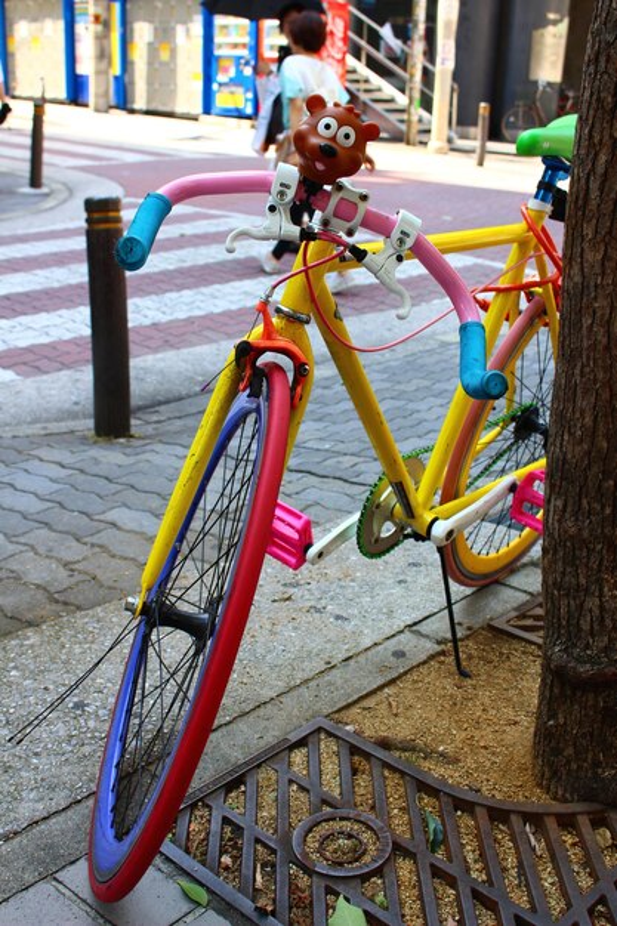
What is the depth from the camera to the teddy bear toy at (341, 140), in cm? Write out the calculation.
Edge pixels: (321, 96), (321, 185)
True span across the view ≈ 18.4 cm
Span in the image = 185 − 96 = 89 px
Focal length ≈ 1080 px
Depth = focal length × true span / span in the image = 1080 × 18.4 / 89 = 223.3 cm
